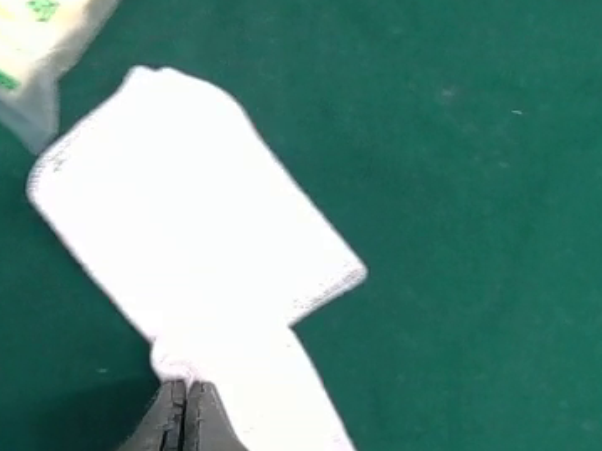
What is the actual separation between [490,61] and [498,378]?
0.086 m

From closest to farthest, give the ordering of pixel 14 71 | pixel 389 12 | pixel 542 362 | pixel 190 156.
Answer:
pixel 14 71
pixel 190 156
pixel 389 12
pixel 542 362

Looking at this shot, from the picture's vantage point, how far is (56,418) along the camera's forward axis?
0.136 meters

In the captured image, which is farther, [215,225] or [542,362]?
[542,362]

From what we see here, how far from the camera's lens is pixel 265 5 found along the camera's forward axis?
0.156 meters

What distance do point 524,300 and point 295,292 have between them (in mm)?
74

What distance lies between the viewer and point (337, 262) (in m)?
0.156

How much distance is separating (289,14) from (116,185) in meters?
0.059

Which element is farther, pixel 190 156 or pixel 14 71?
pixel 190 156

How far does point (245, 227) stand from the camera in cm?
14.7

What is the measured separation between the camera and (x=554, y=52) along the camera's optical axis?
7.57 inches

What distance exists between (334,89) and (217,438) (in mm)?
94

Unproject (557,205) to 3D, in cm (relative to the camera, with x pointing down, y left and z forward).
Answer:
(-0.5, -7.2, 19.4)

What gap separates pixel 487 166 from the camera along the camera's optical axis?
18.4 cm

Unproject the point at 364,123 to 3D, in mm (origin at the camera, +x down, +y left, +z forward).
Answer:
(-25, -15, 168)

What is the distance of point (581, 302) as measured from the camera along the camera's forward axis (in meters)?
0.199

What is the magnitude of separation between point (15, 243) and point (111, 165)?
0.027m

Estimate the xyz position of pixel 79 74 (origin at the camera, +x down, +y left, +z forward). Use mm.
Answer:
(-32, 48, 139)

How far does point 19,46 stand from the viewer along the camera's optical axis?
0.390 ft

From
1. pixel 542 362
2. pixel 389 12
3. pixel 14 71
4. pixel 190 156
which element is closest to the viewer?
pixel 14 71

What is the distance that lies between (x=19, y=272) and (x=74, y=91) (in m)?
0.041

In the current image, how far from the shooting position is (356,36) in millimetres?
166
